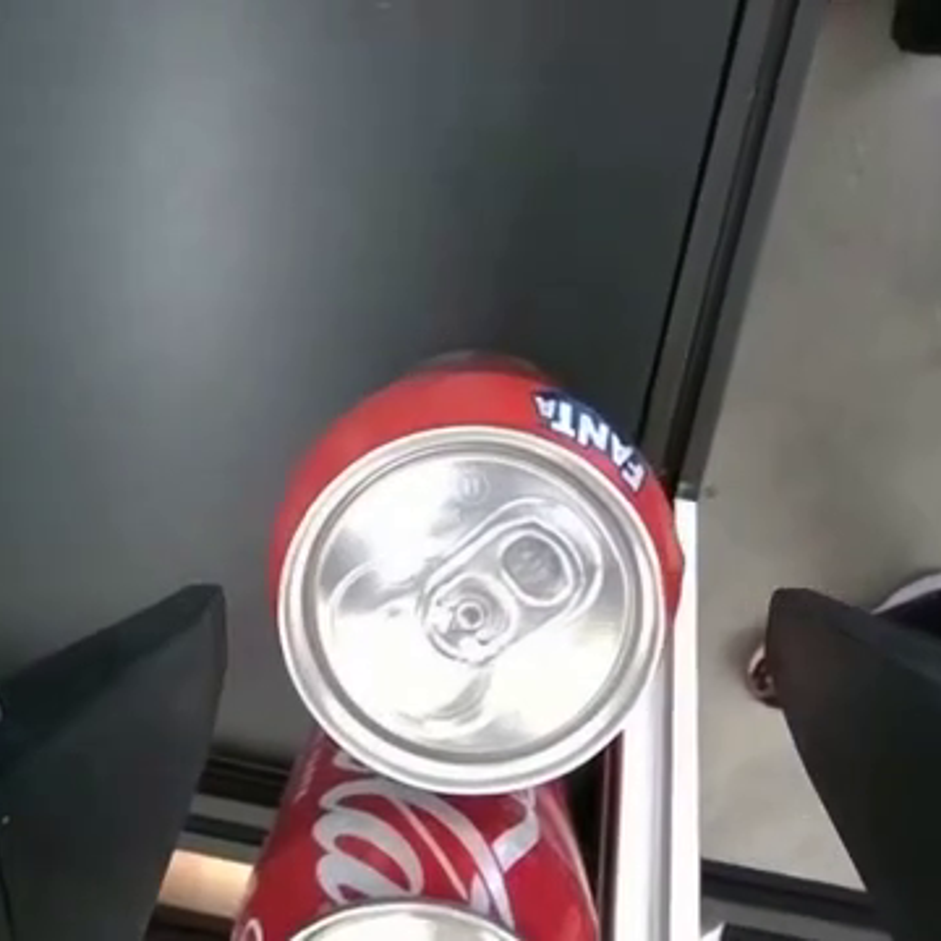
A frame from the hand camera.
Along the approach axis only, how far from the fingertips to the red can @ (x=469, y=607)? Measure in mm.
8 mm
